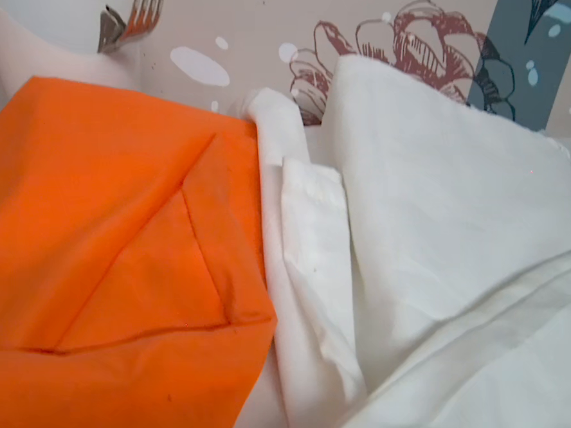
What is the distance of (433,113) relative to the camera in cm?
37.1

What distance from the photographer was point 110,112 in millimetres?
266

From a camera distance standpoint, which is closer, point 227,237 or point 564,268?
point 227,237

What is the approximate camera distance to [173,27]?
0.417 m

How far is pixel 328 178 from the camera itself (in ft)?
0.960

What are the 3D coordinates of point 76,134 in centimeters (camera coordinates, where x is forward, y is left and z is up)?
(24.8, 13.0, 4.6)

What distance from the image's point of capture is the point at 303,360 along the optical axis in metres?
0.221

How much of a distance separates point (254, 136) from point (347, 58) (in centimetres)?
10.2

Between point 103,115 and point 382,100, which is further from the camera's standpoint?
point 382,100

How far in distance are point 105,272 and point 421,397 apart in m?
0.158

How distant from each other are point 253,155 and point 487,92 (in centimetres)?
30.4

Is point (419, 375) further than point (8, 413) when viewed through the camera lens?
Yes

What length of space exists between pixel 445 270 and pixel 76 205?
0.699 ft

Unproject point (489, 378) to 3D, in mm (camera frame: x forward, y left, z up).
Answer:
(214, -86, -69)

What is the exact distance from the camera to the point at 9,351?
0.548 ft

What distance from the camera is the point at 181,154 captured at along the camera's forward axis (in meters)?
0.275

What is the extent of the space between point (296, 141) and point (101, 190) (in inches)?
5.43

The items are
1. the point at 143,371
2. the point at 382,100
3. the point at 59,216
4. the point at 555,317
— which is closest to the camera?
the point at 143,371

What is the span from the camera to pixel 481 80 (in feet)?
1.613

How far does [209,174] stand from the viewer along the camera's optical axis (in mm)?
267

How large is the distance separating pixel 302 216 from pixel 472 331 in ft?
0.329

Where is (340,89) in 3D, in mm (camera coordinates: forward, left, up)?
(351, -37, 89)

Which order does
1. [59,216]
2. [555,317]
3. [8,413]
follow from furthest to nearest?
[555,317]
[59,216]
[8,413]
